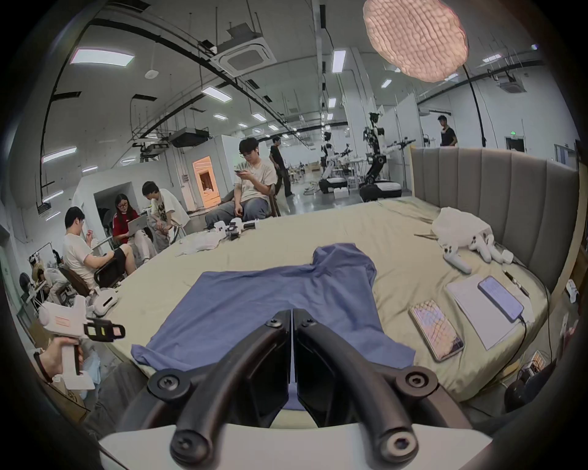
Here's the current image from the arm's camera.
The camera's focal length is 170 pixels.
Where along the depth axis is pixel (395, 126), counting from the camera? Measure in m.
2.72 metres
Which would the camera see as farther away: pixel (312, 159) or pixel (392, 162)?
Pixel (312, 159)
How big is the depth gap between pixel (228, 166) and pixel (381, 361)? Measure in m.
6.53 metres
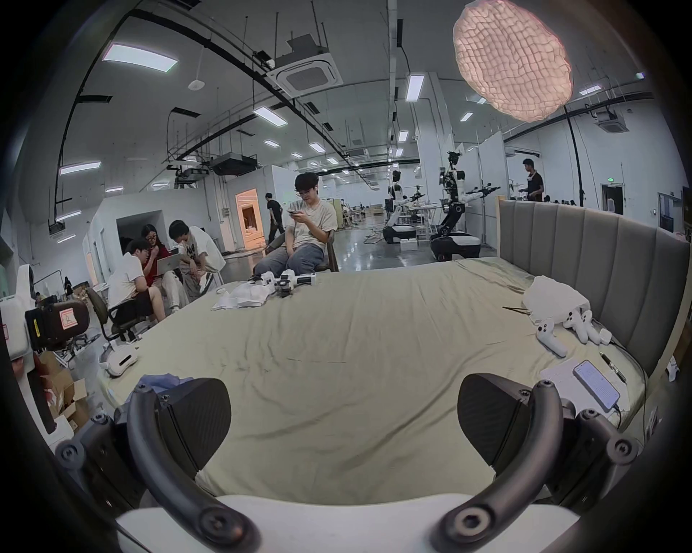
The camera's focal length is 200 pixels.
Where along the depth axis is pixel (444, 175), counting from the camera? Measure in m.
2.39 metres
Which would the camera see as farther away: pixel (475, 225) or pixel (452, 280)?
Pixel (475, 225)
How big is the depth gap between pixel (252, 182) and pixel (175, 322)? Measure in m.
5.97 metres
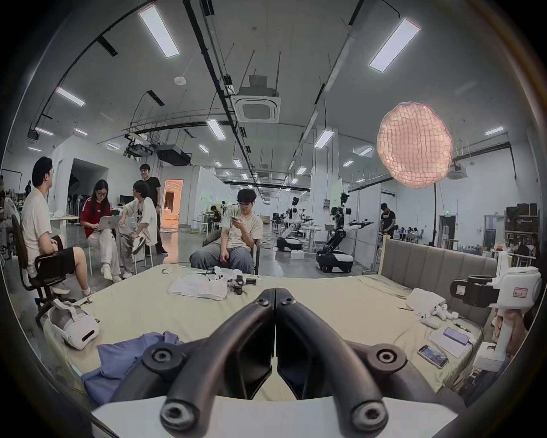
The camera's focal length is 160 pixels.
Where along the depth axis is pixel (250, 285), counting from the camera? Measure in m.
1.02 metres
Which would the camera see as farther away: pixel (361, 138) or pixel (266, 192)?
Pixel (266, 192)
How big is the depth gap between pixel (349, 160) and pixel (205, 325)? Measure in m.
6.94 metres
